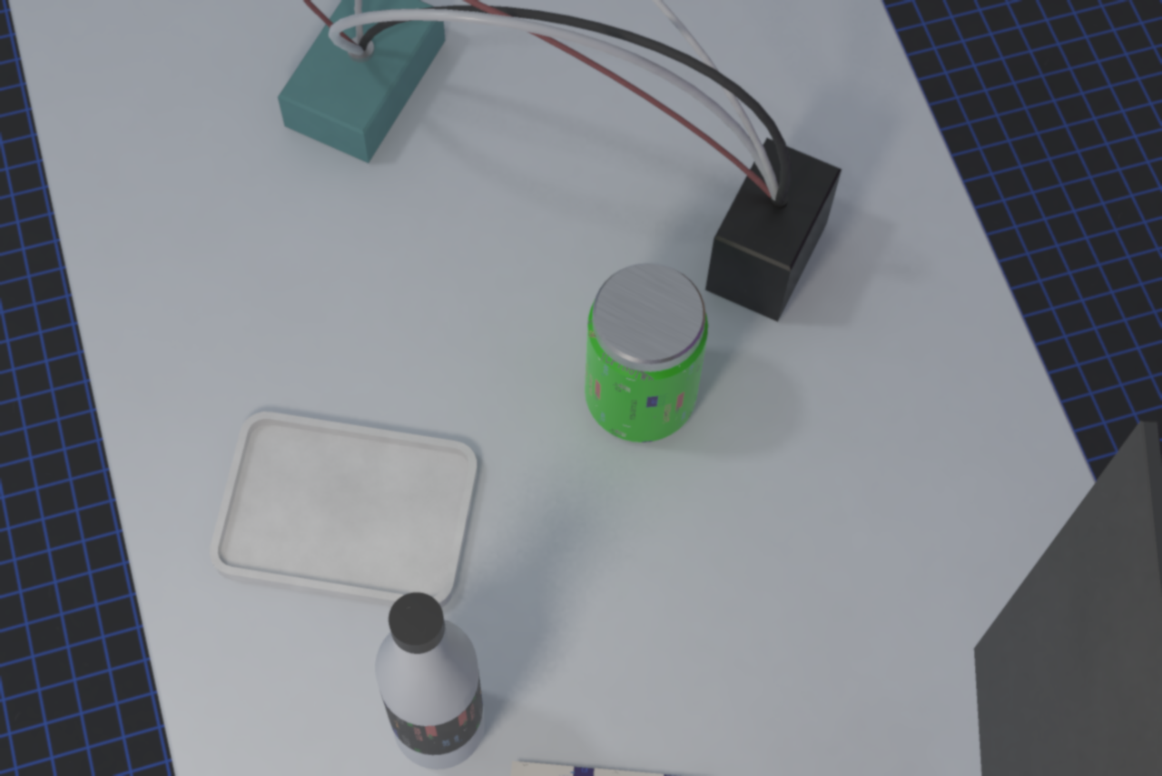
Input: Quick one: pixel <207, 453> or the bottle located at <429, 684>, which is farther out from the camera?
Output: Pixel <207, 453> lies farther out.
Input: distance the tray located at <344, 510> and pixel <251, 235>
Output: Somewhere around 0.23m.
Input: What's the depth to the tray located at <344, 510>?
Output: It's roughly 1.27m from the lens.
